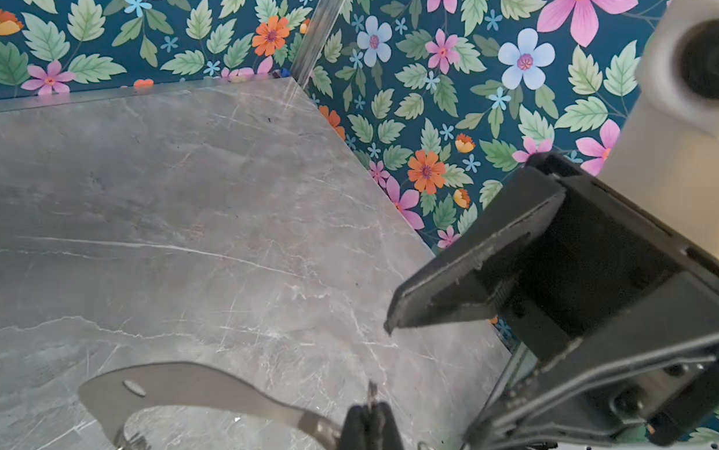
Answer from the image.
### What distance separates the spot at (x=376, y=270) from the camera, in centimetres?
67 cm

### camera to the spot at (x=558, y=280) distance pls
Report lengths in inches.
6 in

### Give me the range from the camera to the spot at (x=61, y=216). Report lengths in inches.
19 in

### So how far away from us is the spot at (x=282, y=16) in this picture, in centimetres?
75 cm

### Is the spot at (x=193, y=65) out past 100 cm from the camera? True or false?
false

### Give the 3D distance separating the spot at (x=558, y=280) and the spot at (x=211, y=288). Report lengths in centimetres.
45 cm

